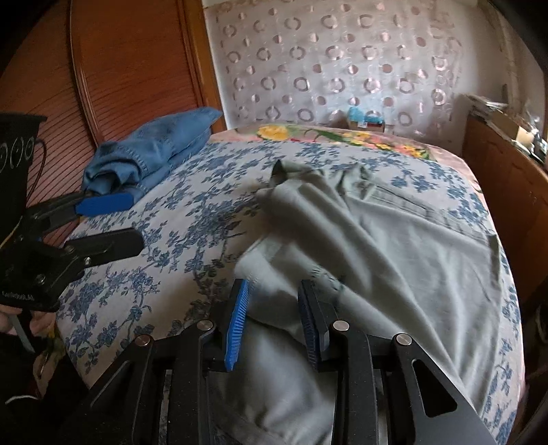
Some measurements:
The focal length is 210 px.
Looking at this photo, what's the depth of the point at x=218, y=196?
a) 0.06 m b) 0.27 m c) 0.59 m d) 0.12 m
b
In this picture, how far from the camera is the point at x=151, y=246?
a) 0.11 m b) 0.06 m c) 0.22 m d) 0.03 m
c
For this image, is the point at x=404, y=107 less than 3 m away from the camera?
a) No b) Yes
b
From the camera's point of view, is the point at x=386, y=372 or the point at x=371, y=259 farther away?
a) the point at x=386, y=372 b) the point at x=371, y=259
b
